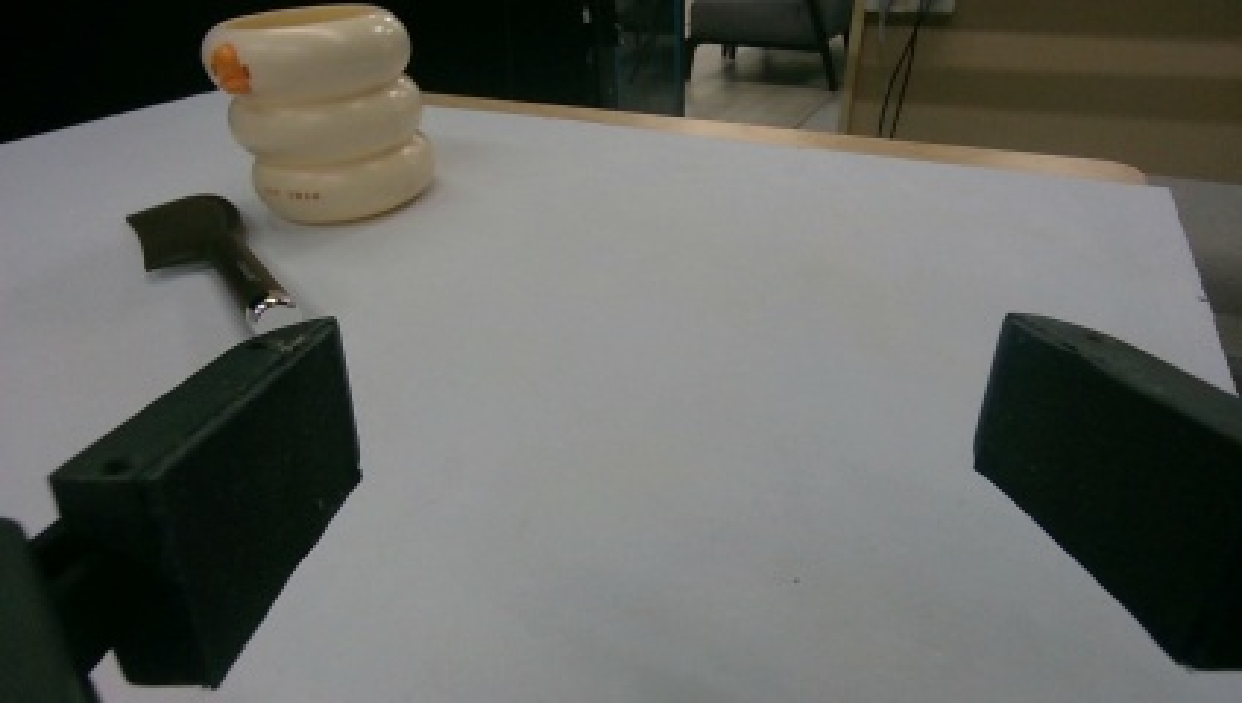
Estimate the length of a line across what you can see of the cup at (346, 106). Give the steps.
Real size ≈ 9.6 cm
Endpoints: (233, 131), (416, 92)
Apparent size = √((416 − 233)² + (131 − 92)²) = 187 px
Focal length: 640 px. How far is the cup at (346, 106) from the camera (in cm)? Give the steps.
Distance from the camera = focal length × real size / apparent size = 640 × 9.6 / 187 = 32.9 cm
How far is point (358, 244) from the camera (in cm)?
33.4
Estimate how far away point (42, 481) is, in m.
0.202
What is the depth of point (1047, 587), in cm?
15.1
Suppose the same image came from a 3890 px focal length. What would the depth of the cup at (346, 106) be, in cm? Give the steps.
Distance from the camera = focal length × real size / apparent size = 3890 × 9.6 / 187 = 199.7 cm
